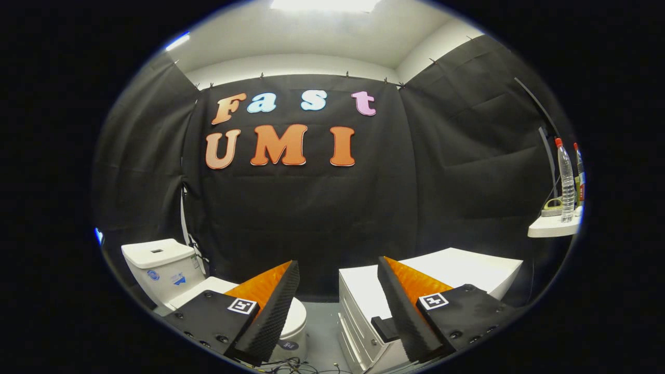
which is nearer, the white drawer cabinet located at 467,270 or the surface at 207,182
Answer:
Closer: the white drawer cabinet located at 467,270
In the actual world, the white drawer cabinet located at 467,270 is how far from the surface at 238,228?
Answer:
Straight line: 145.8 centimetres.
Between the surface at 332,106 and the surface at 426,173, how far is it?
Answer:
Looks like 97.6 centimetres.
Please tell me the depth of the surface at 426,173 as seen from the camera.
Answer:
Somewhere near 120.2 centimetres.
